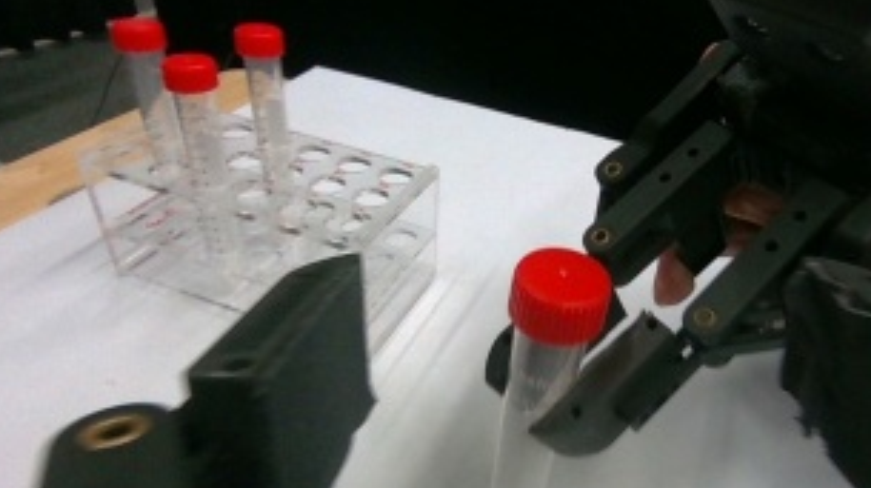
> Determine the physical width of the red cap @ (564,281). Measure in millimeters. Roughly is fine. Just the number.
20
